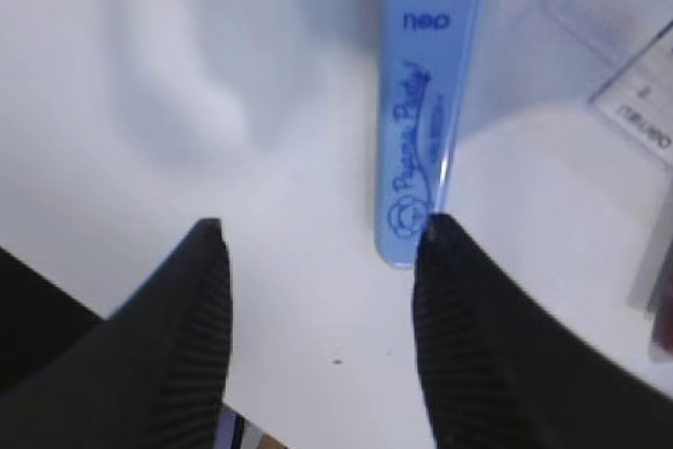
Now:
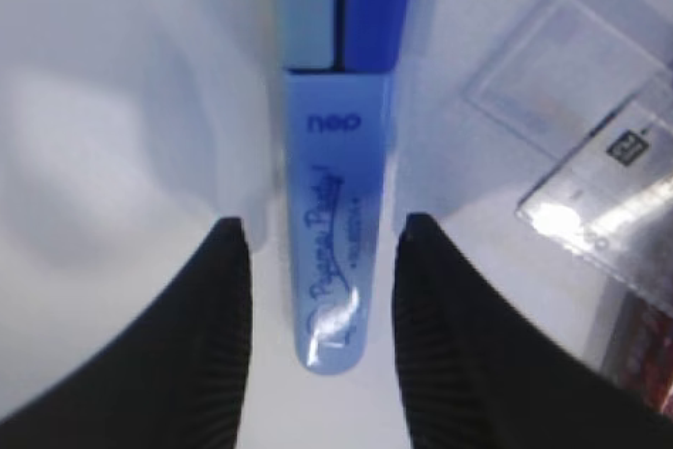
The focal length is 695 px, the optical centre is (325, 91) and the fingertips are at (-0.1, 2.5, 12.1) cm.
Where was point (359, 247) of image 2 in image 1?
[440, 144]
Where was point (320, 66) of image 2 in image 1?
out of view
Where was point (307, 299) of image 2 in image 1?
[389, 191]
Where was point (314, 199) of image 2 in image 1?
[403, 94]
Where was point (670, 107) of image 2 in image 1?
out of view
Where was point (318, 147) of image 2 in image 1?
[410, 43]
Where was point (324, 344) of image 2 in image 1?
[402, 238]
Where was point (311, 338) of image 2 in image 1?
[391, 232]
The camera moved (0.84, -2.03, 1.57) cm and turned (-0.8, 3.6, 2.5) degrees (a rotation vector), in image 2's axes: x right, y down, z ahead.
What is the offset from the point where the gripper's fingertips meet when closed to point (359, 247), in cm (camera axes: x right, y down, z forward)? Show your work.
Same point in image 1: (440, 144)
Lens distortion: small
Without the rotation = (440, 144) rotated by (0.8, -3.6, -2.5) degrees = (397, 130)
Parallax in y = 130 − 247 = -117 px
Pixels from centre = 130 − 91 = 39 px
Depth = (focal length × move down − pixels from centre × move ahead) ÷ parallax = (695 × (-2.03) − 39 × 1.57) ÷ (-117) = (-1410.85 − 61.23) ÷ (-117) = -1472.08 ÷ (-117) = 12.6 cm
Right of the camera = (x − centre x) × depth ÷ focal length = (359 − 325) × 12.6 ÷ 695 = 0.6 cm
Down from the camera = (y − centre y) × depth ÷ focal length = (247 − 91) × 12.6 ÷ 695 = 2.8 cm
Offset = (right, down, depth) − fingertips = (0.6, 2.8, 12.6) − (-0.1, 2.5, 12.1) = (0.7, 0.3, 0.5) cm
Is that point where the fingertips would close? yes
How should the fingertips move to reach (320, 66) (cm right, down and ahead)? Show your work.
Same point in image 1: out of view, so can't triangulate
Depth ≈ 10.9 cm
Right of the camera = (x − centre x) × depth ÷ focal length = (320 − 325) × 10.9 ÷ 695 = -0.1 cm
Down from the camera = (y − centre y) × depth ÷ focal length = (66 − 91) × 10.9 ÷ 695 = -0.4 cm
Offset = (right, down, depth) − fingertips = (-0.1, -0.4, 10.9) − (-0.1, 2.5, 12.1) = (0.0, -2.9, -1.2) cm
Is that point where the fingertips would close? no
